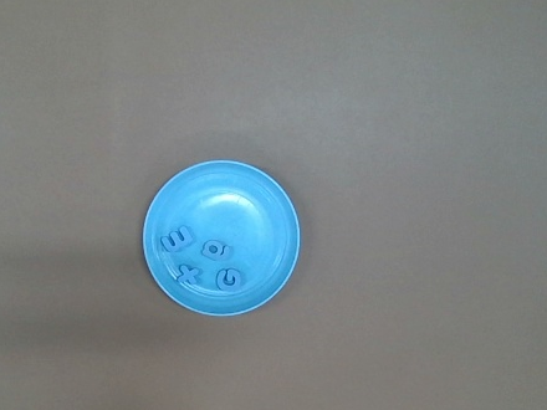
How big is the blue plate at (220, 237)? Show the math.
Actual size: about 19.7 cm
Opposite edges: (143, 237), (298, 237)
Size in the image = 298 - 143 = 155 px
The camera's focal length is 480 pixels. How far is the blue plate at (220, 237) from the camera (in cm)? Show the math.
Depth = focal length * actual size / size in the image = 480 * 19.7 / 155 = 61.0 cm
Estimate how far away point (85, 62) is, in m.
0.586
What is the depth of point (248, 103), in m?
0.595
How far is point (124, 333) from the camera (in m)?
0.662
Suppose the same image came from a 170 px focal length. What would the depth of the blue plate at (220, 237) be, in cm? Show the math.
Depth = focal length * actual size / size in the image = 170 * 19.7 / 155 = 21.6 cm
